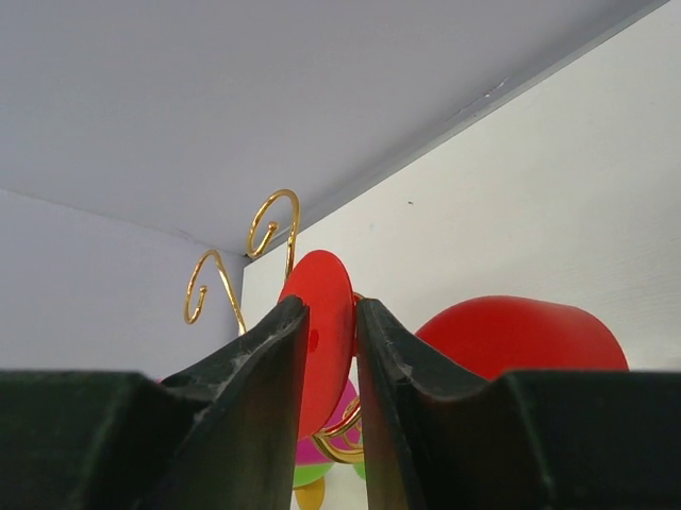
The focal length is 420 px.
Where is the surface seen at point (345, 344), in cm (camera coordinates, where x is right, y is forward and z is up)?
(0.3, 13.8, -3.1)

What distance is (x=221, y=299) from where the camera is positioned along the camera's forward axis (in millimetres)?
1002

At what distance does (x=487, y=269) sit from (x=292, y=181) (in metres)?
0.415

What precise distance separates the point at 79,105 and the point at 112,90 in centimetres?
6.5

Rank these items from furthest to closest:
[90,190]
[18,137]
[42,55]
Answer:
[90,190]
[18,137]
[42,55]

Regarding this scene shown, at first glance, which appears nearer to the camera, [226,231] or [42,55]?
[42,55]

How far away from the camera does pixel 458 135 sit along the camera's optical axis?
62.5cm

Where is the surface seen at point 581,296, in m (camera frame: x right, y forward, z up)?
(0.250, 0.425, -0.046)

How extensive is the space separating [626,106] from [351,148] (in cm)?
39.1

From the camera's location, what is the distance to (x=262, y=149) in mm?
701

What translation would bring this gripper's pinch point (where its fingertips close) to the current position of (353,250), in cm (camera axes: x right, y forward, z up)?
(3.1, 58.2, 2.2)

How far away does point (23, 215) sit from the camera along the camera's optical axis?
0.773 metres

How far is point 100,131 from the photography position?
645 millimetres

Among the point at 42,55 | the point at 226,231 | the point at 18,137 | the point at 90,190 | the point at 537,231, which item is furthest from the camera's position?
the point at 226,231

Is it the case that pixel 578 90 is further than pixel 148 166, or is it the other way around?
pixel 148 166

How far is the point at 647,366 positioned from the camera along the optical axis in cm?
36.5

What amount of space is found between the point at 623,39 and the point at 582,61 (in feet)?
0.141

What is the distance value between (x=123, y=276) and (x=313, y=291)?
819mm

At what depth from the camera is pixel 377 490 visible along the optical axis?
0.092 metres

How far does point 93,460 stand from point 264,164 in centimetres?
73.7

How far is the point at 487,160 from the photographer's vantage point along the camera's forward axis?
0.568m

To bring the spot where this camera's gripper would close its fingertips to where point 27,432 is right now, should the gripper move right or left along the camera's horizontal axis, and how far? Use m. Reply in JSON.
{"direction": "left", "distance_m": 0.020}

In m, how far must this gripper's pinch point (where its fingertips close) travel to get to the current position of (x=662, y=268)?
0.378

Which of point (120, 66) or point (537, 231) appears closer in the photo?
point (537, 231)

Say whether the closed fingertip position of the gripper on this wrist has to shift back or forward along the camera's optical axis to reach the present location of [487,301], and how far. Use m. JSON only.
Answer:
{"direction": "forward", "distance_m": 0.074}

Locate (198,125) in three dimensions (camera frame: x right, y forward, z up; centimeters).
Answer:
(-21.6, 64.4, 19.5)

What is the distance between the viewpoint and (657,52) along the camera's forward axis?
1.449 ft
